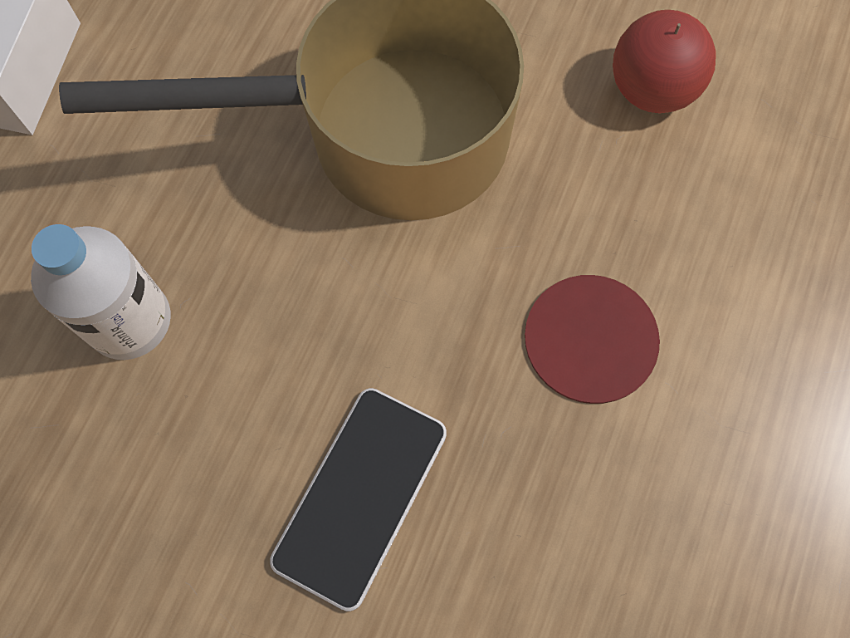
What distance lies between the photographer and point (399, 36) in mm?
751

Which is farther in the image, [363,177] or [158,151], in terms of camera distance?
[158,151]

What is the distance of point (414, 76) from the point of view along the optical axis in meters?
0.760

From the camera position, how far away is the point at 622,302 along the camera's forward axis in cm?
69.1

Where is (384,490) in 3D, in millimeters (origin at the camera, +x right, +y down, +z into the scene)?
(-29, 125, 641)

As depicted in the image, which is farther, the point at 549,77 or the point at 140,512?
the point at 549,77

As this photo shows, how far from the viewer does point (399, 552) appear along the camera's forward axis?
63.4cm

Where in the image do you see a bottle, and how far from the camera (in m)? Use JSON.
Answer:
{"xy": [99, 290], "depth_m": 0.584}

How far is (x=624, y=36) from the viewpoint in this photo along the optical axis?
28.04 inches

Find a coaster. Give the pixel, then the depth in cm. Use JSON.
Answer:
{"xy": [592, 339], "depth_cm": 68.2}

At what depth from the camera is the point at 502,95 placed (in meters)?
0.738

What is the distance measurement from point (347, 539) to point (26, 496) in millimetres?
241

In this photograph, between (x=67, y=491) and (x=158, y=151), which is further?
(x=158, y=151)

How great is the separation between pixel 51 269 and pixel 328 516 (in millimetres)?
252

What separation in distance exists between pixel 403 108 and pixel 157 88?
21.1 centimetres

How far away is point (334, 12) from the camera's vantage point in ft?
2.248

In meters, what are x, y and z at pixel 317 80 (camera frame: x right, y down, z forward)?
(-0.087, -0.194, 0.717)

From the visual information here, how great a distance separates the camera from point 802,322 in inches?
27.14

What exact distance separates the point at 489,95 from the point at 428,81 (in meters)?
0.054
